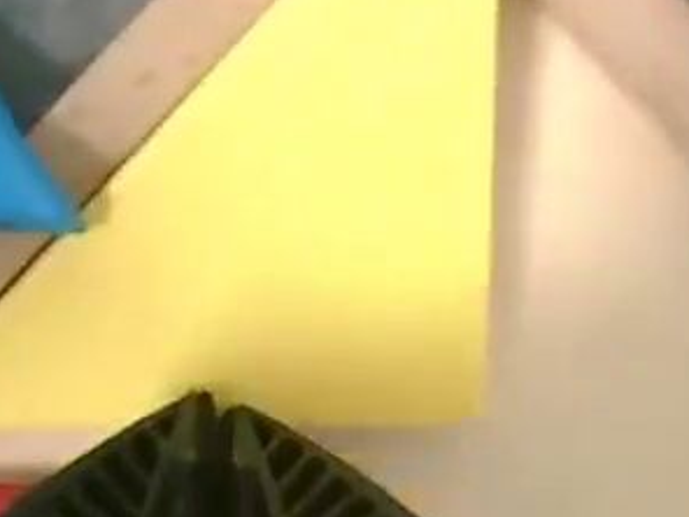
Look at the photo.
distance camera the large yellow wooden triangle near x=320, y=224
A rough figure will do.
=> 12 centimetres
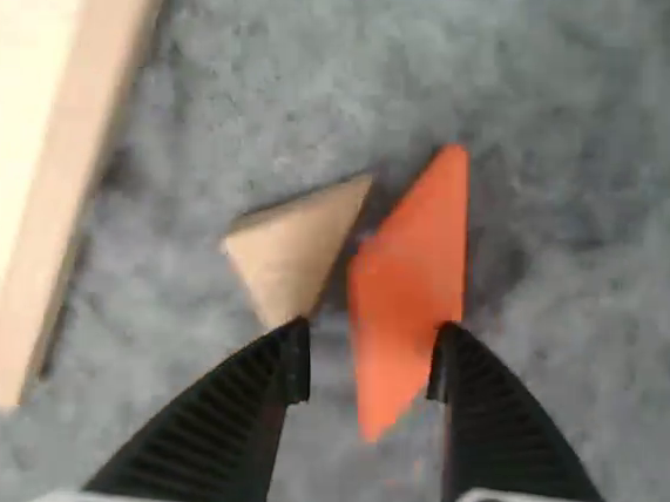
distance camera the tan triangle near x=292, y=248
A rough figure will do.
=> 12 centimetres
